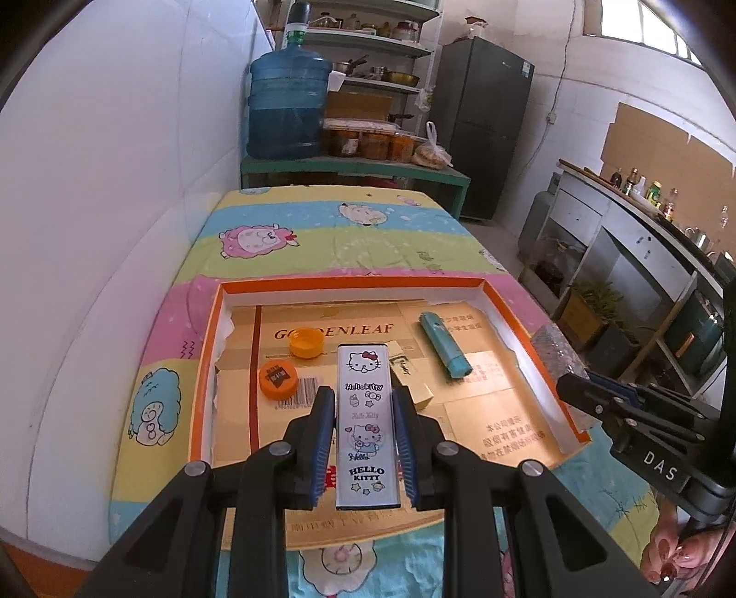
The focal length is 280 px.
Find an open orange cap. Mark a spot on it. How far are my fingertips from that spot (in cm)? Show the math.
Where the fingertips would meet: at (364, 395), depth ≈ 13.1 cm
Open orange cap: at (305, 342), depth ≈ 23.4 cm
Ahead = object depth − fingertip depth = 23.4 − 13.1 = 10.3 cm
Right of the fingertips ≈ -4.9 cm
Down from the fingertips ≈ -1.8 cm
Straight-line distance = √(ahead² + right² + down²) = √(10.3² + (-4.9)² + (-1.8)²) = 11.5 cm
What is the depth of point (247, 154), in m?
0.767
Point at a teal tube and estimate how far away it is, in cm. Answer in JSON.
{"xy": [444, 345], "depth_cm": 25.2}
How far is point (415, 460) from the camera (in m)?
0.074
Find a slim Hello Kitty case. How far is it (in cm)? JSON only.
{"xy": [365, 422], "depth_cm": 11.5}
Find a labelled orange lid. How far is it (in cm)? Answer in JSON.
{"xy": [277, 377], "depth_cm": 19.9}
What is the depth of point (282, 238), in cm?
39.5
